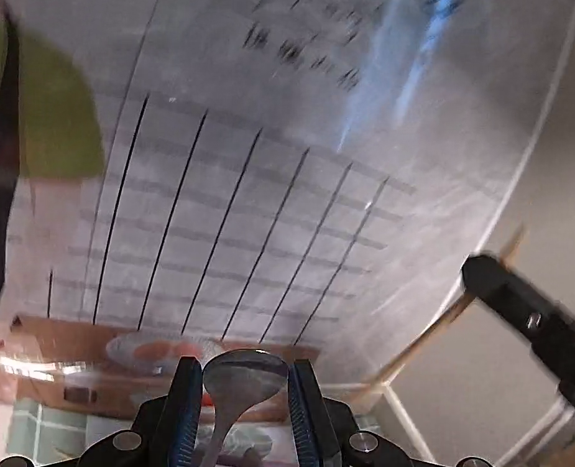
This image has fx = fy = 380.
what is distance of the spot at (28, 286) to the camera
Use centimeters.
Close to 25.0 centimeters.

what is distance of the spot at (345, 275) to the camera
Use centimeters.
Close to 36.3 centimeters.

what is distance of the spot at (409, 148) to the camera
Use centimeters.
Close to 31.6 centimeters.

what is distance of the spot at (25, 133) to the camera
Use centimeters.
Close to 20.1 centimeters.

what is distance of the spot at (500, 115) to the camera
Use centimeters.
Close to 33.6 centimeters.

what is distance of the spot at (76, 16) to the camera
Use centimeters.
Close to 18.0 centimeters.

